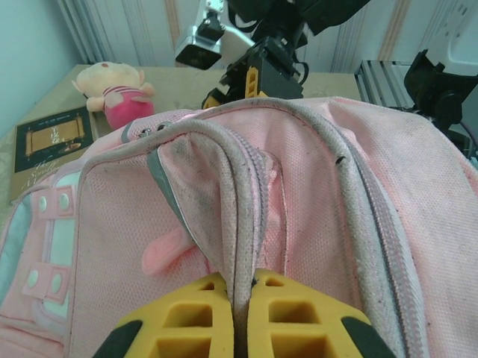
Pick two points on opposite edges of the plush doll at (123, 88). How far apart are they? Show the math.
Physical span ≈ 12.3 cm
Edge pixels: (88, 109), (144, 76)
Span in the image = √((144 - 88)² + (109 - 76)²) = 65 px
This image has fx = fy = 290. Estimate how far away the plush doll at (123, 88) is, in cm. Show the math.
Depth = focal length · physical span / span in the image = 290 · 12.3 / 65 = 54.9 cm
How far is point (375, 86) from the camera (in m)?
0.642
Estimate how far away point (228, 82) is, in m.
0.349
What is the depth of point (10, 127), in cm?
64.4
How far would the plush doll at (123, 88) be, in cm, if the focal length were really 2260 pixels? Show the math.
Depth = focal length · physical span / span in the image = 2260 · 12.3 / 65 = 427.7 cm
